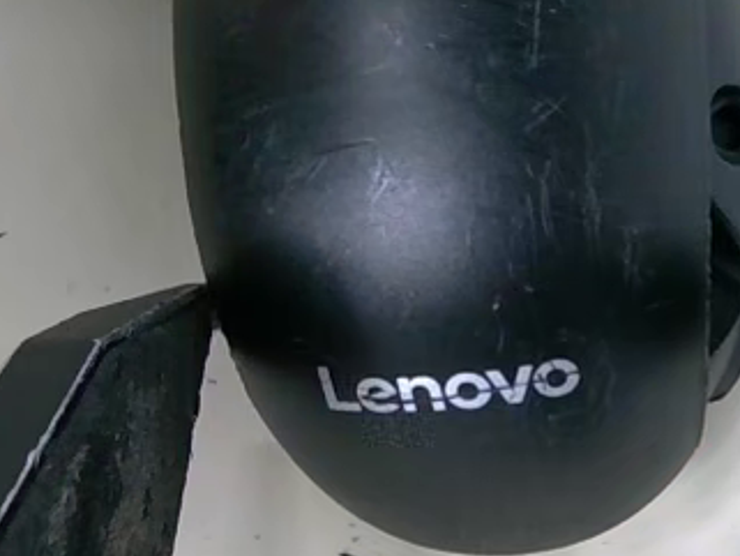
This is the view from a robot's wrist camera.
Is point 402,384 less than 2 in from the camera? Nope
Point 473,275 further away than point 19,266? Nope
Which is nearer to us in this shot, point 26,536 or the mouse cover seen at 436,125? Point 26,536
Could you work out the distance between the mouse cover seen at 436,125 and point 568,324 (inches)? Approx. 0.9 in
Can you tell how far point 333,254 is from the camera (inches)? Approx. 3.5 in
